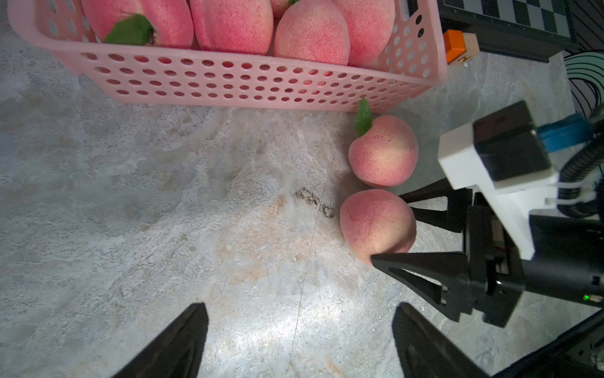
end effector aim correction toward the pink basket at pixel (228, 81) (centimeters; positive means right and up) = -5.9, 8.5
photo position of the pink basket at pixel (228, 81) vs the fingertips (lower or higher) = higher
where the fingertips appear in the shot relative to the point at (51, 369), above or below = above
